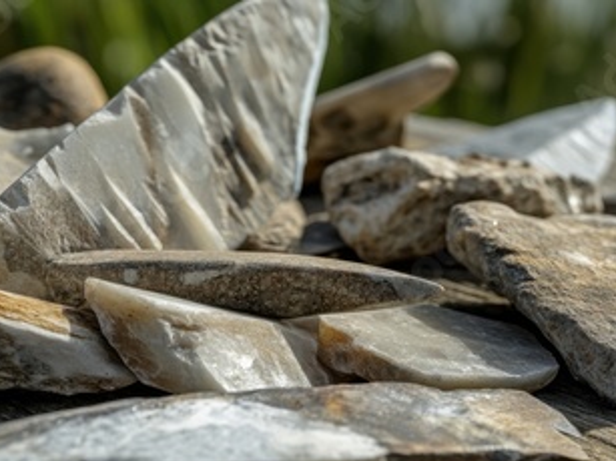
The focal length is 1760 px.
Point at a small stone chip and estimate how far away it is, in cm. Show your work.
Pixel: (434, 349)
Edge pixels: (320, 337), (558, 365)
Apparent size = √((558 - 320)² + (365 - 337)²) = 240 px
True size ≈ 5.5 cm
Depth = focal length × true size / apparent size = 1760 × 5.5 / 240 = 40.3 cm
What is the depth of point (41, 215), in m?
0.41
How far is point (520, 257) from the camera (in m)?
0.43
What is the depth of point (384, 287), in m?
0.42
